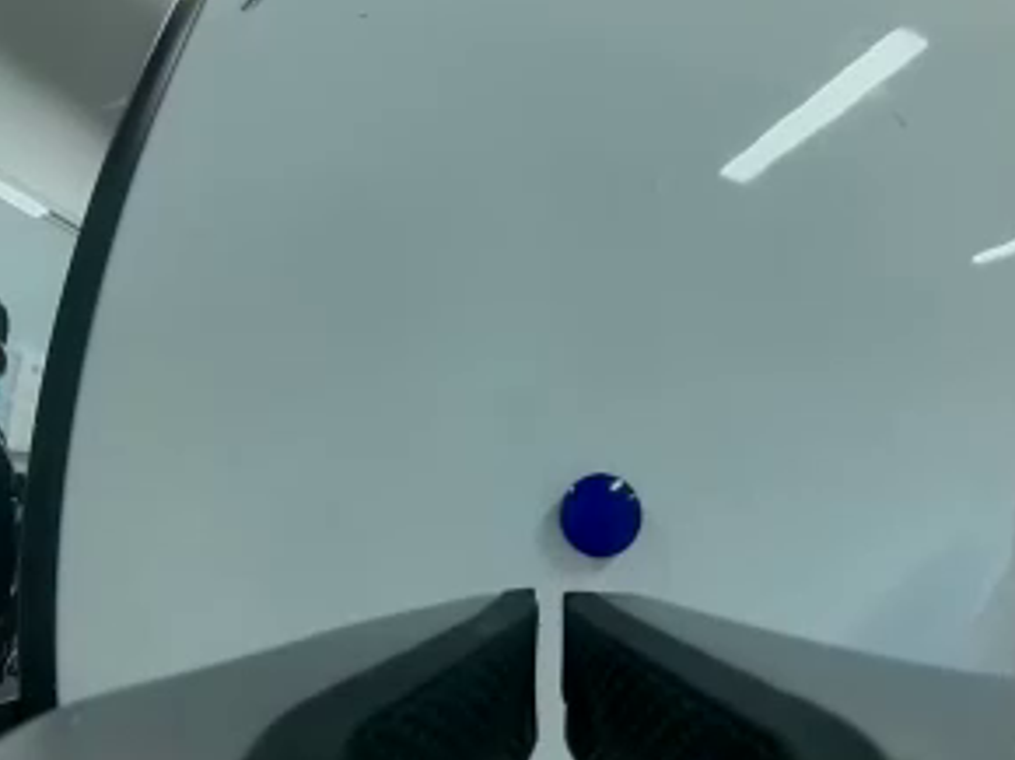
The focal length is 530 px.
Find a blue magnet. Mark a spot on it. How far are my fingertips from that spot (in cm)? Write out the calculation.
Where the fingertips would meet: pixel (585, 573), depth ≈ 11.0 cm
Blue magnet: pixel (600, 516), depth ≈ 18.3 cm
Ahead = object depth - fingertip depth = 18.3 - 11.0 = 7.3 cm
Right of the fingertips ≈ 1.0 cm
Down from the fingertips ≈ 1.3 cm
Total distance = √(ahead² + right² + down²) = √(7.3² + 1.0² + 1.3²) = 7.5 cm
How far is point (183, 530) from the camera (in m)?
0.173
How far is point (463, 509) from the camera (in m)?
0.185
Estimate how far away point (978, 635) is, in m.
0.184
